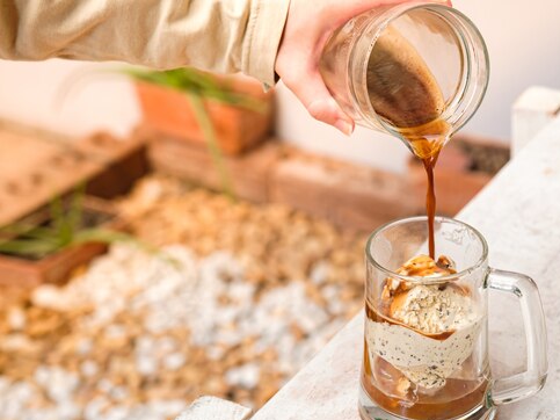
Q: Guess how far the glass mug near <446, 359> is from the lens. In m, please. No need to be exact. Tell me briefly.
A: 0.8 metres, roughly.
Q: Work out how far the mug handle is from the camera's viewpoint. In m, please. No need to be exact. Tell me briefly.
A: That's 0.8 metres.
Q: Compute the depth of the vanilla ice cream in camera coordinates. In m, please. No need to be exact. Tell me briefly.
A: That's 0.8 metres.
